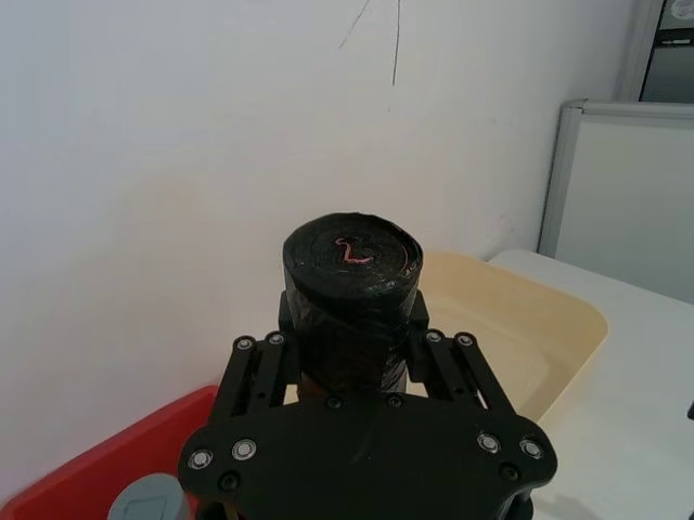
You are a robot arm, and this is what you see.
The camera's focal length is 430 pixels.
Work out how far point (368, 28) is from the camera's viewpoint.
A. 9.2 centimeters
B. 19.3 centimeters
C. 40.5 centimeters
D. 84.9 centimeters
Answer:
C. 40.5 centimeters
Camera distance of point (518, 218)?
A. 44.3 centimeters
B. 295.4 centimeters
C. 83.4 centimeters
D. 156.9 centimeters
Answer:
C. 83.4 centimeters
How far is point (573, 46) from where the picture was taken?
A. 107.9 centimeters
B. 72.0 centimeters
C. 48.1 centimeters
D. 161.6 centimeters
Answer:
B. 72.0 centimeters
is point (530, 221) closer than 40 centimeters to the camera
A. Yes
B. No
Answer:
B. No
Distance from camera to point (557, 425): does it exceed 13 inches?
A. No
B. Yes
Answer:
B. Yes
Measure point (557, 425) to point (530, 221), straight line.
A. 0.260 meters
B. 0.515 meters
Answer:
B. 0.515 meters
